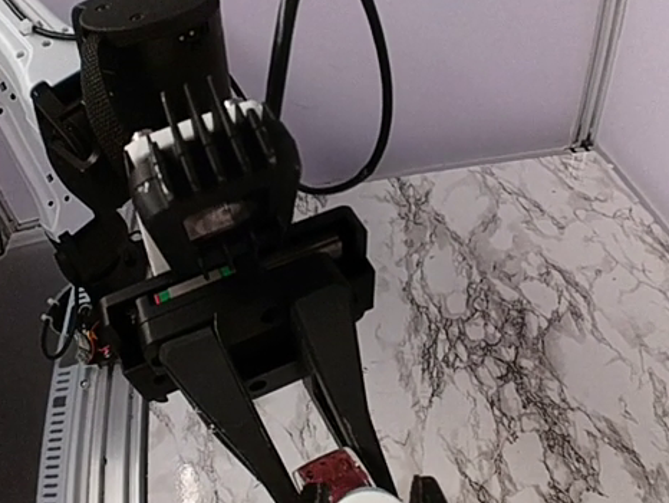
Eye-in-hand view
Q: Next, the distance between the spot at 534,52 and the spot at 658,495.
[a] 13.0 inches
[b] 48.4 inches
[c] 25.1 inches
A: c
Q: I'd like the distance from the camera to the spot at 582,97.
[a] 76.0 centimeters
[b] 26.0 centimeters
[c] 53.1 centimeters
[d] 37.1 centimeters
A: a
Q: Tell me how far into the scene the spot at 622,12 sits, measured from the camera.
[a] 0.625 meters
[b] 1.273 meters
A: a
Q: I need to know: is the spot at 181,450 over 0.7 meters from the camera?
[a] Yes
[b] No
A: b
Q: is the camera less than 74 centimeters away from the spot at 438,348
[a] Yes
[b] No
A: a
